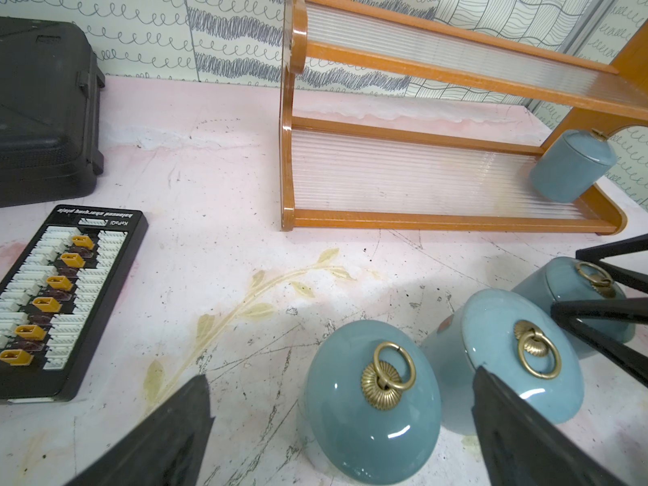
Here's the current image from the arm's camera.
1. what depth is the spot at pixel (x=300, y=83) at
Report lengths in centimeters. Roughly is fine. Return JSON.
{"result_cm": 51}
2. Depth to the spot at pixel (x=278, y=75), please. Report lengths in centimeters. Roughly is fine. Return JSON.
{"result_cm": 49}
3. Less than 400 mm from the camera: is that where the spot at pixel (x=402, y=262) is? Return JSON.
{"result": true}
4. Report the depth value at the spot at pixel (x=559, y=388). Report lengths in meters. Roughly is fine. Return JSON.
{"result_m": 0.15}
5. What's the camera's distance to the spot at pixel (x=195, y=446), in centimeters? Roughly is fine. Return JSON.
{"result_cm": 9}
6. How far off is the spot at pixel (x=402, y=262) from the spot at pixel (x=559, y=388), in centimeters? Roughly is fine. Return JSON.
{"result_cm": 17}
